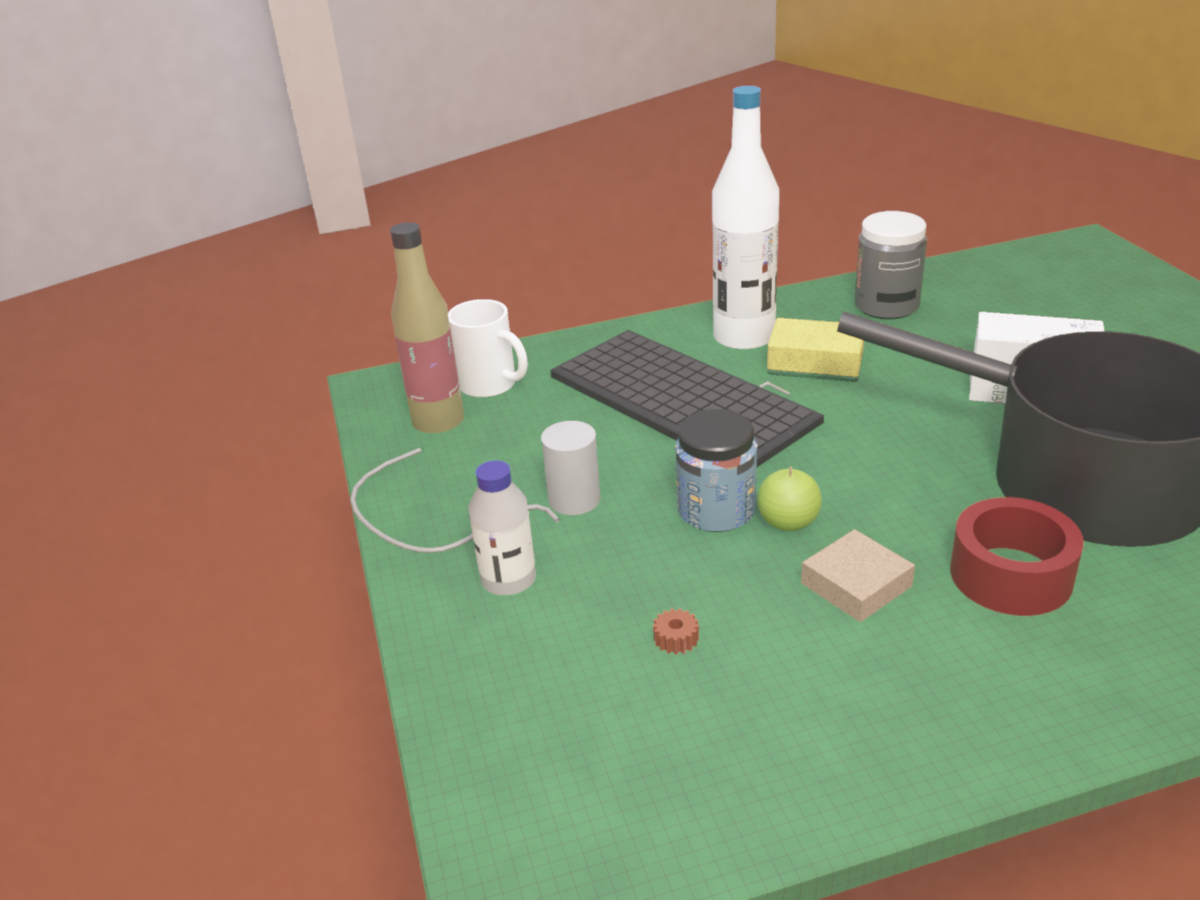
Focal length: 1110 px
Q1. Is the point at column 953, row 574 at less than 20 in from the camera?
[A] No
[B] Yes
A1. [A] No

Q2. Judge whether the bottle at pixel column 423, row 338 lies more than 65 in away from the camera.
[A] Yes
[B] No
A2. [B] No

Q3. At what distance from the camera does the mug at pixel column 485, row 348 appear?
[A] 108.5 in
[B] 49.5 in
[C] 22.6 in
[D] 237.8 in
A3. [B] 49.5 in

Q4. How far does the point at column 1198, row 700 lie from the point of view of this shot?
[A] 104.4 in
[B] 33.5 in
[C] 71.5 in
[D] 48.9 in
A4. [B] 33.5 in

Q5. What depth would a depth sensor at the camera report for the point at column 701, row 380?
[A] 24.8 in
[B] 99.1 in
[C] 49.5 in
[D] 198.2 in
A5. [C] 49.5 in

